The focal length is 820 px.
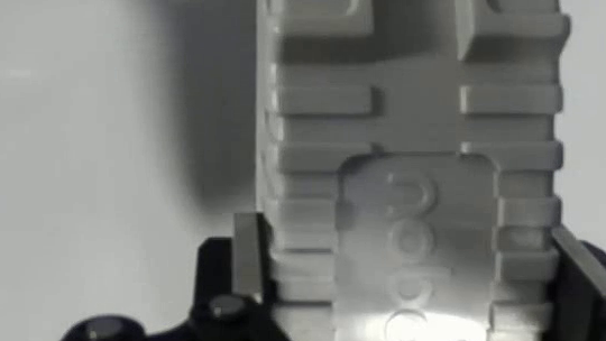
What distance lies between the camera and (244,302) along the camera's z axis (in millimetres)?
125

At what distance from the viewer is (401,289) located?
0.152m

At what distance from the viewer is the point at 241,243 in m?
0.148

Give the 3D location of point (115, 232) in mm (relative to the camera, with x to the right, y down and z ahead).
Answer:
(-61, 20, 263)

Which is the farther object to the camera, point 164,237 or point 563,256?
point 164,237

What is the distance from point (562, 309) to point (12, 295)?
0.553ft

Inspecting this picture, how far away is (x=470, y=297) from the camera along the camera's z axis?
0.153 meters

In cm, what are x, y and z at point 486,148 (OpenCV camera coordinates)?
(3.3, -0.4, 15.0)

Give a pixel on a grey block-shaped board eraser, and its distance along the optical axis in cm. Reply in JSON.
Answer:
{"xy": [415, 91], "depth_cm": 15.0}

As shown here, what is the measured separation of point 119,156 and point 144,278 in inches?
1.67

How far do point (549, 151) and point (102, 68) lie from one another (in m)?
0.150

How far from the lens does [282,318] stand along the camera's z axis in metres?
0.150

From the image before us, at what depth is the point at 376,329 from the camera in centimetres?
15.2

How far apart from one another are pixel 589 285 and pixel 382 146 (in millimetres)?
42

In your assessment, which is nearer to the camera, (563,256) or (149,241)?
(563,256)

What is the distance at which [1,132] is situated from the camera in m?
0.241

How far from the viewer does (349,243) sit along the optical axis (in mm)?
150
